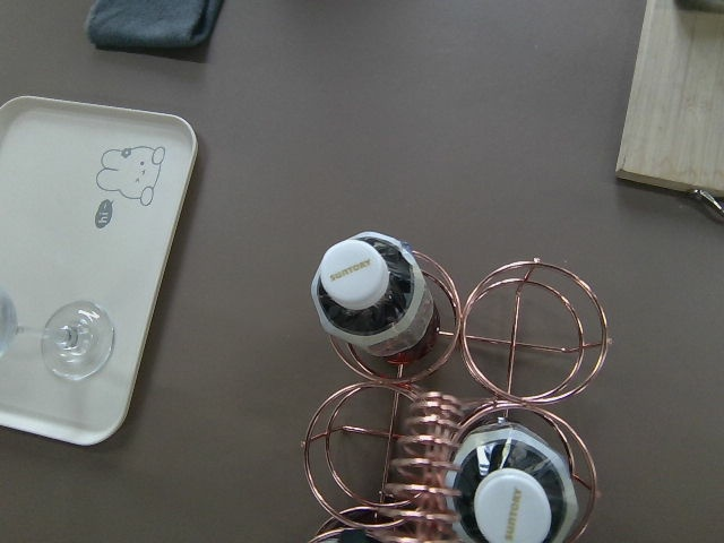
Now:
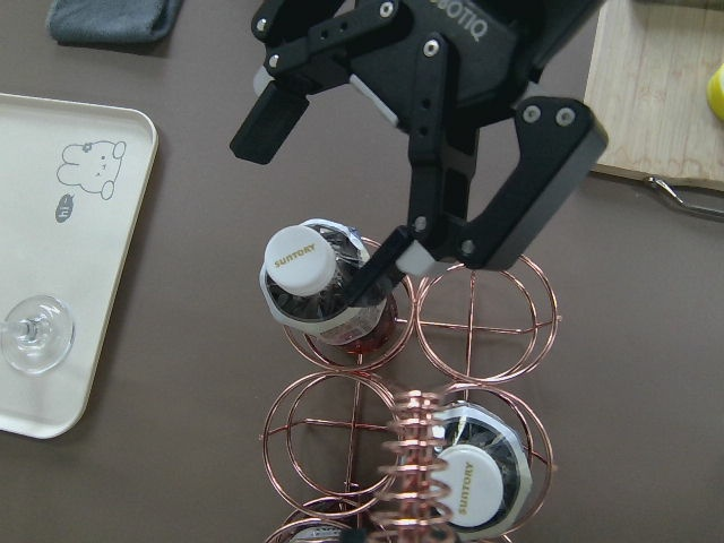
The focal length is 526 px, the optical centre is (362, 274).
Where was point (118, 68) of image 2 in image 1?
[156, 73]
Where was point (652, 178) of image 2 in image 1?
[697, 189]
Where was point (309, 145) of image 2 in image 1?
[349, 153]
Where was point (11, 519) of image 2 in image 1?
[52, 525]
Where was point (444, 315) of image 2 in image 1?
[487, 330]
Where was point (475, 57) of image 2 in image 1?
moved
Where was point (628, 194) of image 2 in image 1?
[673, 205]
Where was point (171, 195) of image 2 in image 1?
[210, 201]
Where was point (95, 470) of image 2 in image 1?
[136, 476]
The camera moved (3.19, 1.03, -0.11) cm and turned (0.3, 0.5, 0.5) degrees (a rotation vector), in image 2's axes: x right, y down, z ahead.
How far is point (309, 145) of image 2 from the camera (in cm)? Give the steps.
Same point in image 1: (349, 153)
Lens distortion: small
Corrected for the turn = (349, 153) rotated by (-0.3, -0.5, -0.5) degrees = (343, 156)
Disparity in x = 343 - 309 = 34 px
Pixels from centre = 343 - 362 = -19 px
Depth = (focal length × move right - pixels from centre × move ahead) / disparity = (526 × 3.19 - (-19) × (-0.11)) / 34 = (1677.94 - 2.09) / 34 = 1675.85 / 34 = 49.3 cm
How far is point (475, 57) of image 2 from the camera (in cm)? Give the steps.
Same point in image 1: it moved, so can't triangulate
Depth by eye ≈ 18.6 cm
